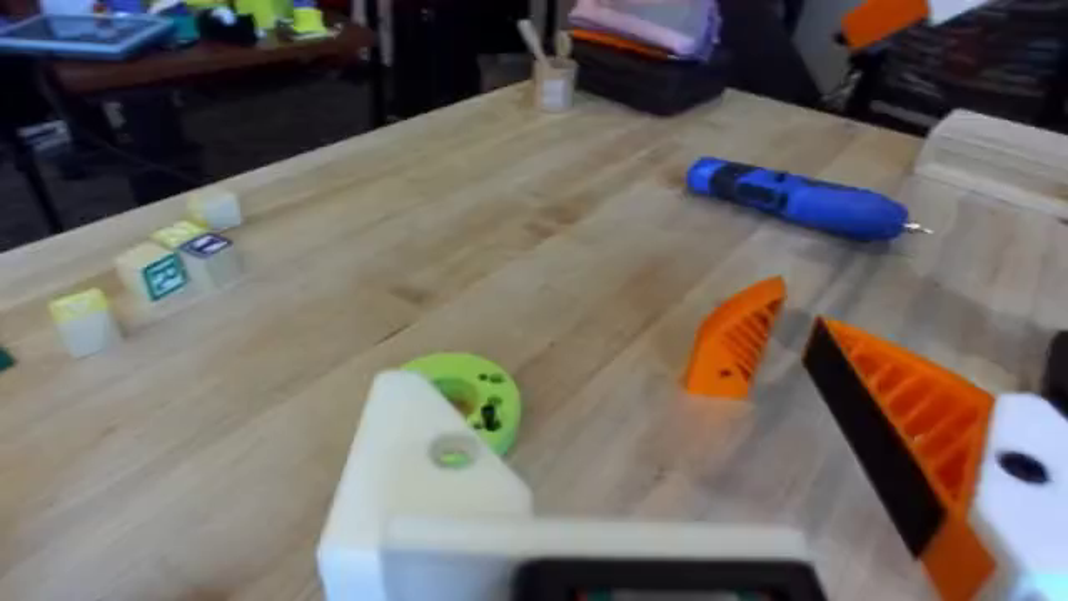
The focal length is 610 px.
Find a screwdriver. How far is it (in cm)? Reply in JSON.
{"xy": [840, 209], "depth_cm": 56.2}
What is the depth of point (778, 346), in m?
0.450
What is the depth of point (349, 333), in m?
0.439
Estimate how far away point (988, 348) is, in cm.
46.1
